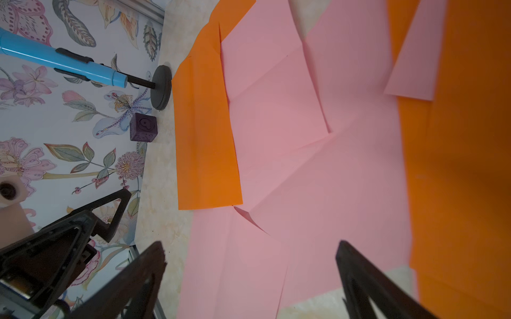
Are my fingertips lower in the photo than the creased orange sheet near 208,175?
yes
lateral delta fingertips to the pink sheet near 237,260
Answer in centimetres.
2.0 left
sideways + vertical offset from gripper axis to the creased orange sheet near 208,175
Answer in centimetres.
7.4 left, then 8.4 down
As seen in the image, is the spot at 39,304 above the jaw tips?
no
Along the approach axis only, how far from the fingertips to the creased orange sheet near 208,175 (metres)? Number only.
0.200
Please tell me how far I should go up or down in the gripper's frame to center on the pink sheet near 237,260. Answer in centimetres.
15.4 down
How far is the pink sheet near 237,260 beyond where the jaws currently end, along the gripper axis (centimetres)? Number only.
10.1
